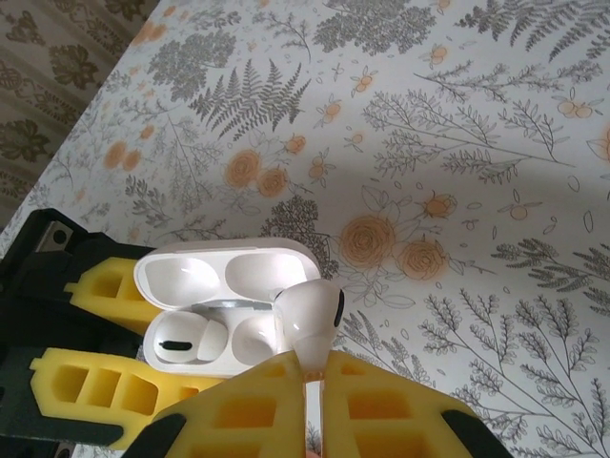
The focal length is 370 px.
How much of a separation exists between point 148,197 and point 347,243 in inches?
9.58

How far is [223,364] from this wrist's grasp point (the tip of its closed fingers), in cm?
3.3

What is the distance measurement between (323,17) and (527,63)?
0.207m

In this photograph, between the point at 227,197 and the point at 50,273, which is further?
the point at 227,197

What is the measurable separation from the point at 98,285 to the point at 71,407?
0.133 feet

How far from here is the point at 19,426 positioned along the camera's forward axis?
4.37 inches

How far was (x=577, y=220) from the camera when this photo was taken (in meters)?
0.211

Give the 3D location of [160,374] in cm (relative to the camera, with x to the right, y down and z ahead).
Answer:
(-4.7, 4.6, 11.8)

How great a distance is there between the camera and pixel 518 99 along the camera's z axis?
0.828 ft

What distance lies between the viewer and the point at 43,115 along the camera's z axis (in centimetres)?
58.1

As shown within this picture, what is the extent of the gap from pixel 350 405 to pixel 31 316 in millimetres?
129

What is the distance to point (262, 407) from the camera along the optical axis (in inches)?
2.82

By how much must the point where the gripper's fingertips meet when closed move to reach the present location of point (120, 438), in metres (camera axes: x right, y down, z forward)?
(-0.057, 0.026, 0.016)

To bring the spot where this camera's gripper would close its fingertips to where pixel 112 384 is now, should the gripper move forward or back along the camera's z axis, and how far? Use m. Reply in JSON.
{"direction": "forward", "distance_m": 0.025}

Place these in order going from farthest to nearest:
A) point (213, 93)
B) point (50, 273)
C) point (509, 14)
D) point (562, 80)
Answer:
point (213, 93) → point (509, 14) → point (562, 80) → point (50, 273)

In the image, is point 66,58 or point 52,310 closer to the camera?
point 52,310

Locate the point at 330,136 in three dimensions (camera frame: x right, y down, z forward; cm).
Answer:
(1.9, -7.8, 31.5)

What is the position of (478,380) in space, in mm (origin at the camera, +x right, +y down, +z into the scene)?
(95, 84, 204)

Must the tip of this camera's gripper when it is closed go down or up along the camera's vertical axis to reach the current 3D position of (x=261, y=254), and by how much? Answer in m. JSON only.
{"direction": "up", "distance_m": 0.028}

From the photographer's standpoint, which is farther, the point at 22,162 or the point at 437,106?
the point at 22,162

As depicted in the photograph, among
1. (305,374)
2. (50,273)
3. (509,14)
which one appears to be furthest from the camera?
(509,14)

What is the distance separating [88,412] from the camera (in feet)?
0.365

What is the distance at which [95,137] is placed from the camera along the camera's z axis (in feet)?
1.650

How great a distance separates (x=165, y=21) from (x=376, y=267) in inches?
19.70

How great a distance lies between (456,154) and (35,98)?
62.3 centimetres

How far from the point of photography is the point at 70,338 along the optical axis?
0.146 meters

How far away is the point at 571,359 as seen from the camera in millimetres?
189
